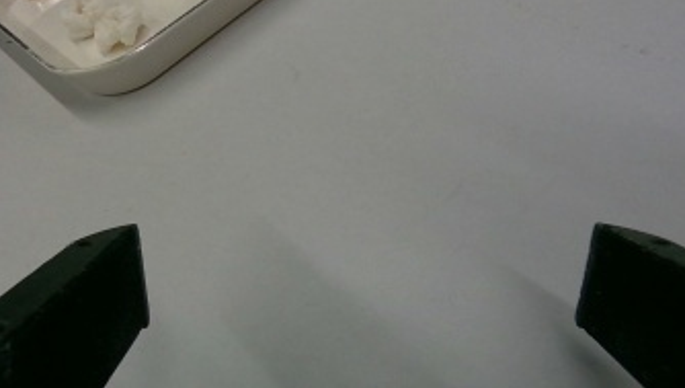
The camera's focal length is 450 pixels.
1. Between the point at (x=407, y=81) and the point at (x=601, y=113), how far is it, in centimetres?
Looks like 6 cm.
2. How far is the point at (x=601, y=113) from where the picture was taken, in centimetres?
Maybe 14 cm.
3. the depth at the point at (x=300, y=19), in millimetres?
Maybe 192 mm.
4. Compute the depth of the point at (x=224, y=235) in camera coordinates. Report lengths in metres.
0.13 m.
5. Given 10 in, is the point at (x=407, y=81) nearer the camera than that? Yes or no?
yes
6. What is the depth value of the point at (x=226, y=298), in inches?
Its depth is about 5 in.
